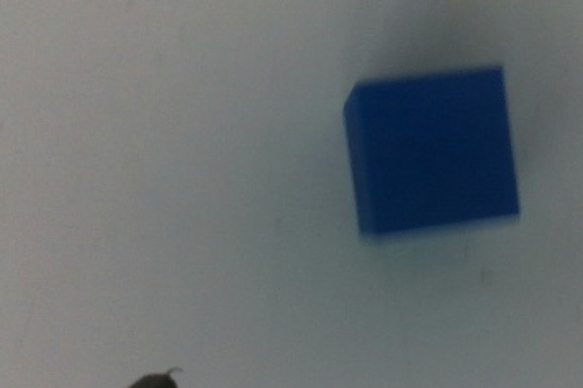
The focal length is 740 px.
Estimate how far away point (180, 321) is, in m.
0.282
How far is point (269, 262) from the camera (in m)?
0.287
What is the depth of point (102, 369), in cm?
27.8
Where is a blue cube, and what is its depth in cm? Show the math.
Pixel: (426, 121)
Edge pixels: (421, 76), (439, 224)
Span in pixels = √((439 − 421)² + (224 − 76)²) = 149 px
Actual span ≈ 4.9 cm
Depth = focal length × actual span / span in pixels = 740 × 4.9 / 149 = 24.3 cm
